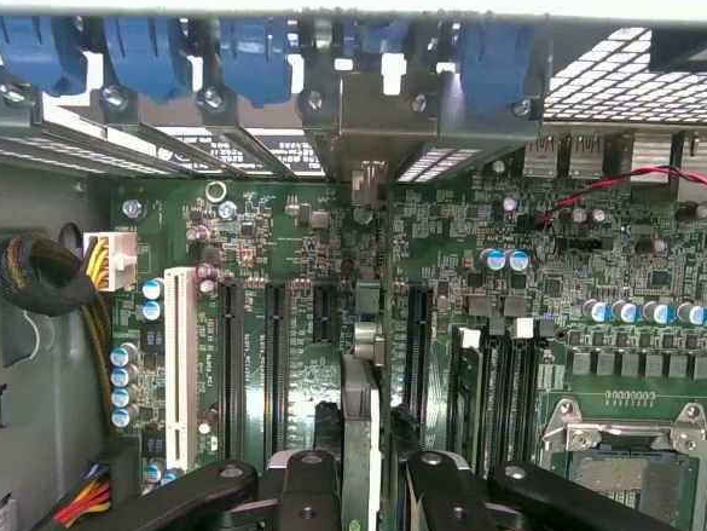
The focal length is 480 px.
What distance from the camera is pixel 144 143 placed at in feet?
0.418

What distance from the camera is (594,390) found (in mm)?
210

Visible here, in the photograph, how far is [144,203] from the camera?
20.2cm

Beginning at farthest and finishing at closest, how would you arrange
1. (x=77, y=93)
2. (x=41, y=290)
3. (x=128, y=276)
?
(x=128, y=276) > (x=41, y=290) > (x=77, y=93)

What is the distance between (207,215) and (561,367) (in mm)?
168

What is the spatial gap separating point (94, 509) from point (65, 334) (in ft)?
0.231

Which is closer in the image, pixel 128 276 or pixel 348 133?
pixel 348 133

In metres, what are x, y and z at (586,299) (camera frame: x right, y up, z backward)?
(0.101, -0.015, -0.208)

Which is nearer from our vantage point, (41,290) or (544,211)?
(41,290)

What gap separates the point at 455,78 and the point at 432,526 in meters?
0.081

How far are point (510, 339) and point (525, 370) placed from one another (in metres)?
0.016

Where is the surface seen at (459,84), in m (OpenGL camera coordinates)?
(0.019, 0.032, -0.086)

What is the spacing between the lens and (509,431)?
0.211 metres

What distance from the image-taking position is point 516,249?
0.664ft

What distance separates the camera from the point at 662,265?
20.7 cm

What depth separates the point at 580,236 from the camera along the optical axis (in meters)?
0.205

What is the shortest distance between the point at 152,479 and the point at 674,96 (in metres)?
0.239

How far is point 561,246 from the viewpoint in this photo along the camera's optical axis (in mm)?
205

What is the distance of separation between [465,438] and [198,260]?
140mm

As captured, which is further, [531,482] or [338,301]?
[338,301]

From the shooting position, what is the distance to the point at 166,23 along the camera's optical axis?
79mm

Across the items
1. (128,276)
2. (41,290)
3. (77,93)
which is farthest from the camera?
(128,276)

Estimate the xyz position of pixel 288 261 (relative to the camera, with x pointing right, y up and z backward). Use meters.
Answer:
(-0.028, 0.002, -0.206)
